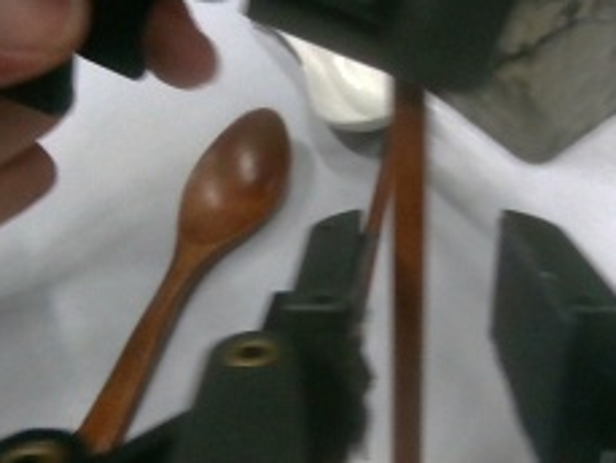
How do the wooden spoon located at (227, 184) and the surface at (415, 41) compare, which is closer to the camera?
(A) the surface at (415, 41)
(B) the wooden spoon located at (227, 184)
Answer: (A)
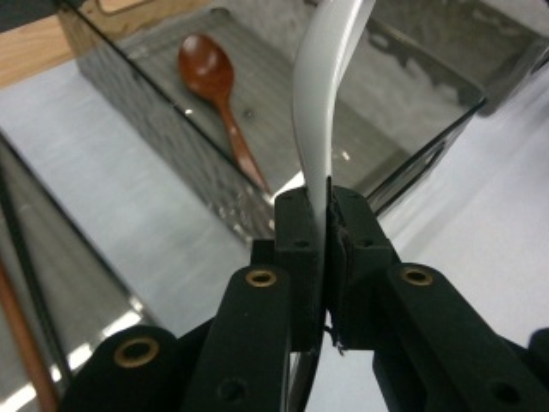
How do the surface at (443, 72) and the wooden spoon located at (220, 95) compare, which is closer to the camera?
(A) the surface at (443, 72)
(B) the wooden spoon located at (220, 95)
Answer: (A)
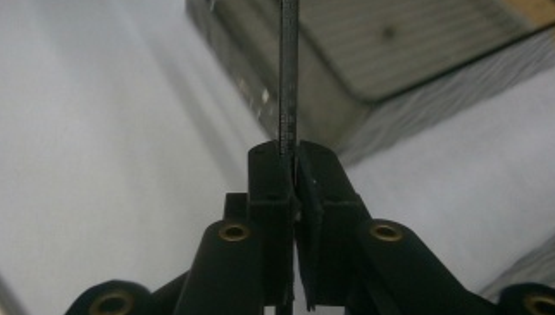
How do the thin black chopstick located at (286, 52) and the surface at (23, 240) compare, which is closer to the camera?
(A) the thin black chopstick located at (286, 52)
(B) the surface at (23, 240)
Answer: (A)
